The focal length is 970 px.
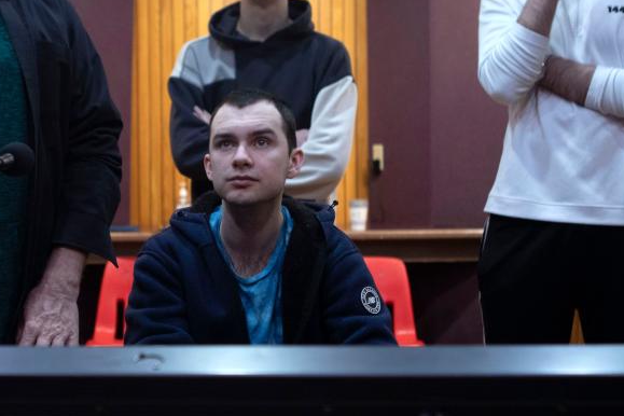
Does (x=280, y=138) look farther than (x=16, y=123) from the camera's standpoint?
Yes

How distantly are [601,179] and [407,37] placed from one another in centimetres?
472

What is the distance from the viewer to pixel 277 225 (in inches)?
73.6

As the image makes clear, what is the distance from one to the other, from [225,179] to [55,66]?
398 mm

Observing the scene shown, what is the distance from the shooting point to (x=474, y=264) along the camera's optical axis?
4502 millimetres

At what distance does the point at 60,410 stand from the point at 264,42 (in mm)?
1964

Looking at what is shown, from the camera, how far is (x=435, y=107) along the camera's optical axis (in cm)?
630

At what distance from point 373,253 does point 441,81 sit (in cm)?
231

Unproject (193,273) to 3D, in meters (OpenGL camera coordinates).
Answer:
(-0.22, -0.12, -1.78)

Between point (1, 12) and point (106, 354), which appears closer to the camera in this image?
point (106, 354)

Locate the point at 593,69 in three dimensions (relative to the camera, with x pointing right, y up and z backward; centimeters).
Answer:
(54, 27, -196)

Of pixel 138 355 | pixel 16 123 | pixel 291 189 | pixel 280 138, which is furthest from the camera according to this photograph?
pixel 291 189

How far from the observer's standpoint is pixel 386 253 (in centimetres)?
426

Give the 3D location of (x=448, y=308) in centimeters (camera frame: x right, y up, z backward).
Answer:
(62, -47, -456)

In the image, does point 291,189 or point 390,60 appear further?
point 390,60

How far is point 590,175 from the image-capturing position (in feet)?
6.38

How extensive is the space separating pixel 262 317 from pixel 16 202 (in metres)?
0.50

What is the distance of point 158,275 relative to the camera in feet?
5.81

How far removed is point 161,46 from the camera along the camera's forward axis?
22.7 feet

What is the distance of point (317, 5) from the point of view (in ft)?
22.7

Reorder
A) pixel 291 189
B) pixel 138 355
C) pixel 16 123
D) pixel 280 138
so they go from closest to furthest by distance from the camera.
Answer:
pixel 138 355
pixel 16 123
pixel 280 138
pixel 291 189

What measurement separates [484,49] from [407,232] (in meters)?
2.22

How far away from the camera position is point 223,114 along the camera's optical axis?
195 centimetres
